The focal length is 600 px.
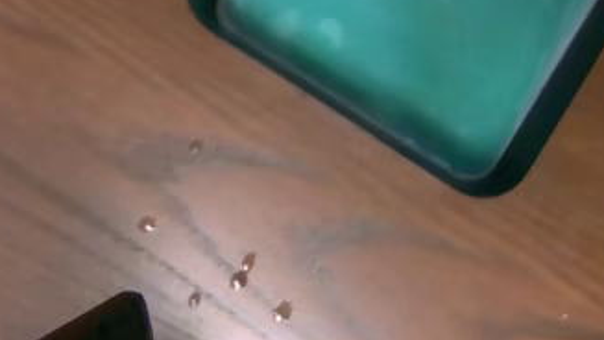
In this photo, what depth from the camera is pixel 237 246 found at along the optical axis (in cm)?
32.7

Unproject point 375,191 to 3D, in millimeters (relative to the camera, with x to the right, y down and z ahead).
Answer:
(40, 11, 320)

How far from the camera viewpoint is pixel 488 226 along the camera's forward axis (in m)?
0.316

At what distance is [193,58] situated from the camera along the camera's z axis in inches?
12.83

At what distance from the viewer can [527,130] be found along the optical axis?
309 millimetres

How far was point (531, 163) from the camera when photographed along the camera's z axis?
311 mm

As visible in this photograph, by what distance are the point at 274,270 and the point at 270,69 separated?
10.6cm

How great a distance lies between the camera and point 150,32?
32.7 centimetres

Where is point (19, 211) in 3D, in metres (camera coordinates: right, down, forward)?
(-0.142, 0.020, 0.336)

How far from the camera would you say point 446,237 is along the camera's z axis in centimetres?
31.8

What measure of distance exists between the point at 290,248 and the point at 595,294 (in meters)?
0.167

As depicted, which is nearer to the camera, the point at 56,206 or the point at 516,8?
the point at 516,8

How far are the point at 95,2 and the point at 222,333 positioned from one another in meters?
0.185

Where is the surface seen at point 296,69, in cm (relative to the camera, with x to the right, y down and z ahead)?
(-0.2, -5.3, 31.8)

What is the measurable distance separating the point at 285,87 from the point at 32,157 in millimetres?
134

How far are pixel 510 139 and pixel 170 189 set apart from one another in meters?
0.181

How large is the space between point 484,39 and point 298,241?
0.480 ft

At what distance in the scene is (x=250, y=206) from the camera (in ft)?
1.070

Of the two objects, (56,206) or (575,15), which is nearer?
(575,15)

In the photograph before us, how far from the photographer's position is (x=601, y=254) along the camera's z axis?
0.311m
